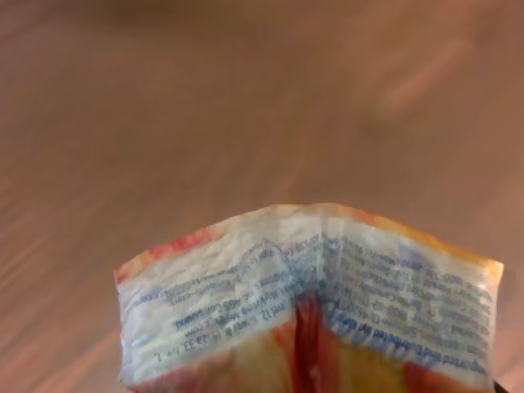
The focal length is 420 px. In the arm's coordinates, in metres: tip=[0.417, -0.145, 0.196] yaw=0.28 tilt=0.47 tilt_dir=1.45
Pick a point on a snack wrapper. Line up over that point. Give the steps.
Snack wrapper: at (307, 316)
Going straight down, the gripper lands at: (305, 364)
Offset right in the picture ≈ -0.005 m
Offset up in the picture ≈ 0.017 m
Picture right, in the arm's axes = (cos(yaw), sin(yaw)) = (cos(0.28), sin(0.28)) = (0.961, 0.276)
Picture up, in the arm's axes = (-sin(yaw), cos(yaw)) = (-0.276, 0.961)
Move = offset right * picture right + offset up * picture up = -0.005 * (0.961, 0.276) + 0.017 * (-0.276, 0.961) = (-0.009, 0.015) m
Target = tip + move = (0.417, -0.145) + (-0.009, 0.015) = (0.408, -0.130) m
Length of the move = sqrt((-0.009)^2 + 0.015^2) = 0.017 m
Already lined up (within 0.02 m)? 0.017 < 0.02, so yes
